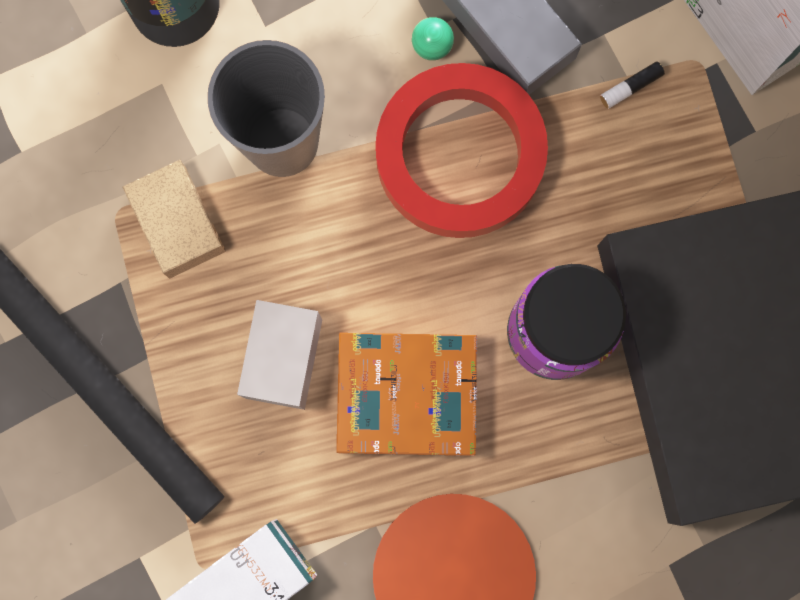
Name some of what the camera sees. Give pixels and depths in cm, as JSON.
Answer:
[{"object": "battery", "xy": [632, 84], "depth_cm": 82.8}, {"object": "block", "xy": [280, 354], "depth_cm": 77.1}]

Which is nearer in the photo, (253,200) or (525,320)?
(525,320)

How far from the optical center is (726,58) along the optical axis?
0.84 metres

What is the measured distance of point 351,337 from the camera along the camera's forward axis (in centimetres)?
79.0

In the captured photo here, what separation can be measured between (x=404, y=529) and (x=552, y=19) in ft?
1.11

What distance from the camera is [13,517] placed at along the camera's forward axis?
803mm

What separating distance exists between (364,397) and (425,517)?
0.09 m

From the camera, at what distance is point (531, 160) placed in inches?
31.81

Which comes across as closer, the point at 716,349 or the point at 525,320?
the point at 525,320

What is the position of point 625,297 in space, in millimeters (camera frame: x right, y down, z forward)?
(138, -2, 778)

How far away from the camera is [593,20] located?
0.85 m

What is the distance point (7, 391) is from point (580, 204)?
0.39m

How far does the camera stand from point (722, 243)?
78.3cm

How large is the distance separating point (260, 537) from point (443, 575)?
0.390 ft

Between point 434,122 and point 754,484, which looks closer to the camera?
point 754,484

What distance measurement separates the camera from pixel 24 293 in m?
0.80

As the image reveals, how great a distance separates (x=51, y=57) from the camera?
2.765ft

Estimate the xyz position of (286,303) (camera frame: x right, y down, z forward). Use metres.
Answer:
(-0.073, 0.002, 0.820)
